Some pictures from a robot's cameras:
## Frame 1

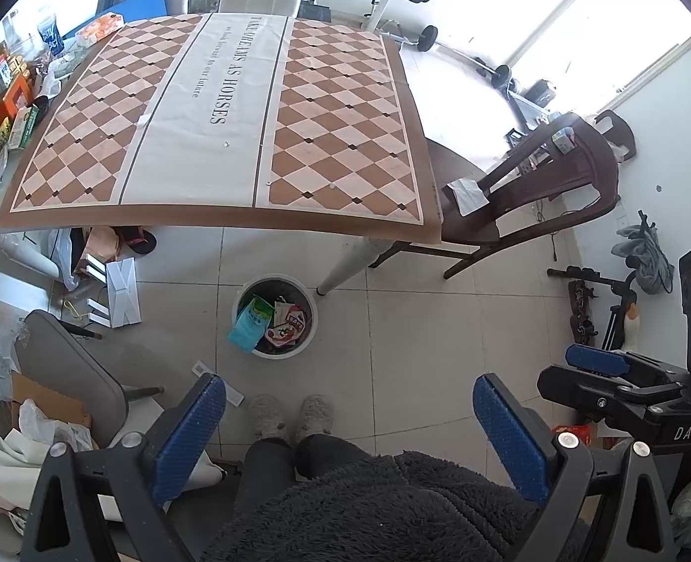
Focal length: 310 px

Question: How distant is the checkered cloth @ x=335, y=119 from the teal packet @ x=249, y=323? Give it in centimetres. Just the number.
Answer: 59

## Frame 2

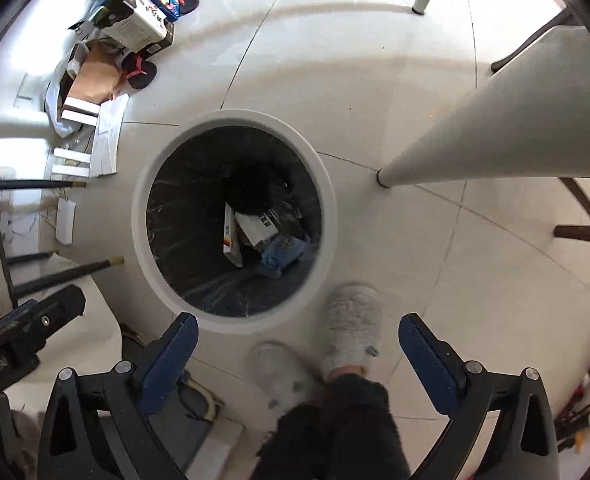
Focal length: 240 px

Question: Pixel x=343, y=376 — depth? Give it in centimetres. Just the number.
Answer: 41

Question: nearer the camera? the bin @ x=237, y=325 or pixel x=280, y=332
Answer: bin @ x=237, y=325

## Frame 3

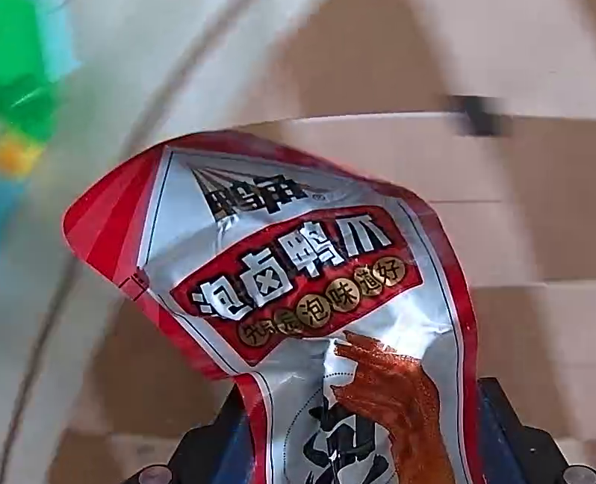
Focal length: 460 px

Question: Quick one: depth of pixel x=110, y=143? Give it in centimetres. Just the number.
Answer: 14

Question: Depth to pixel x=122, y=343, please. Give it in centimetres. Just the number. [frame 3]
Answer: 15

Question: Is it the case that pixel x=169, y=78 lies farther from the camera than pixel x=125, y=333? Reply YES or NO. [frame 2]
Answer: NO

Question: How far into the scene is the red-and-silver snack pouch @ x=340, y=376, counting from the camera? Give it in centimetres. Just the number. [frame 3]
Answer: 10

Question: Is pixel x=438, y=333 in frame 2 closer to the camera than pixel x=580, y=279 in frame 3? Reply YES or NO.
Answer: NO

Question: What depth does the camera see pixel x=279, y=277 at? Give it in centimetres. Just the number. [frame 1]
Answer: 89

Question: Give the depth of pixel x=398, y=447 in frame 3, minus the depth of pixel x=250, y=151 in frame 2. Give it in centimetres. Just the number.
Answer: -22

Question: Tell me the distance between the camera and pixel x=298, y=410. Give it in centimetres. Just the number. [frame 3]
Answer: 10

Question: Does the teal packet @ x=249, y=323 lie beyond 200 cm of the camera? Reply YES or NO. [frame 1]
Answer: NO

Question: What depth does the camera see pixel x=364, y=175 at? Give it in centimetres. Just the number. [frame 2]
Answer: 47

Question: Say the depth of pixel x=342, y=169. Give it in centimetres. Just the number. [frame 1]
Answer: 50

